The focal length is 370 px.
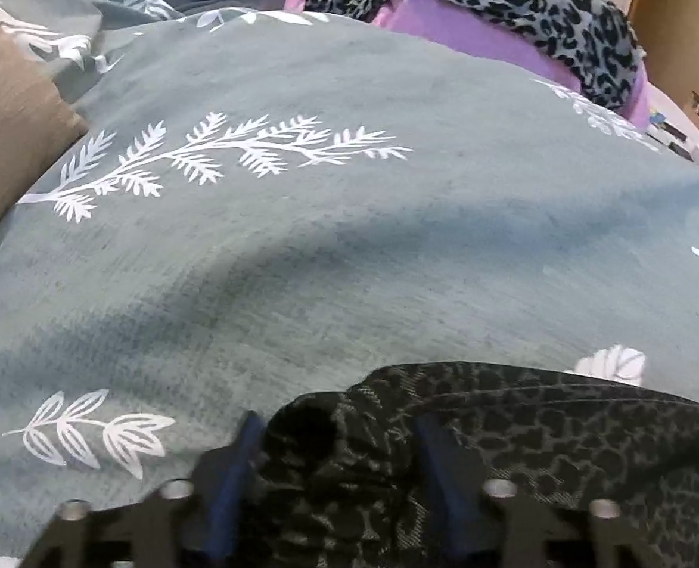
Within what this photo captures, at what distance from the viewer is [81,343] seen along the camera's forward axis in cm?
11.4

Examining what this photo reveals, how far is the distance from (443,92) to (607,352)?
198 millimetres

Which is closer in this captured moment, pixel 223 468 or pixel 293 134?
pixel 223 468

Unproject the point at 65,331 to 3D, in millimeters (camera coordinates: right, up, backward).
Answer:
(-114, -15, -115)

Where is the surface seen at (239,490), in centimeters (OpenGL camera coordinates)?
(-2.8, -5.1, -7.9)

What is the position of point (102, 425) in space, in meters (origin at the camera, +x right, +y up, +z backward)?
(-0.087, -0.047, -0.100)

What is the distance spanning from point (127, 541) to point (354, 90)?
0.259 meters

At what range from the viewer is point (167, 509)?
6.1cm

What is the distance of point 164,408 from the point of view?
0.356ft

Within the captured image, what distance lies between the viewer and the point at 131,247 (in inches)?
5.61

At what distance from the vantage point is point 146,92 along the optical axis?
8.89 inches

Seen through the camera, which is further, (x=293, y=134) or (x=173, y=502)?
(x=293, y=134)

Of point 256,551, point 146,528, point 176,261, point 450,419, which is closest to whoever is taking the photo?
point 146,528

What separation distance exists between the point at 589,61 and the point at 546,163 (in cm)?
52.9

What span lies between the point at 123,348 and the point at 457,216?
0.151 metres

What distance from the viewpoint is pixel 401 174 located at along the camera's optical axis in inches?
6.78

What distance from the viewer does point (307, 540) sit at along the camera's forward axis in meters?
0.080

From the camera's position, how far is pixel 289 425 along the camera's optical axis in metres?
0.106

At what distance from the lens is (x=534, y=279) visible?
0.156m

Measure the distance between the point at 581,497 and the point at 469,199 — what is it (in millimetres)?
136

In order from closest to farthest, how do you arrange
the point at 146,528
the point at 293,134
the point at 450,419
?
the point at 146,528 → the point at 450,419 → the point at 293,134

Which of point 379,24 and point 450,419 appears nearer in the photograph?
point 450,419

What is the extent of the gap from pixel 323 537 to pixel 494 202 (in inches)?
6.25
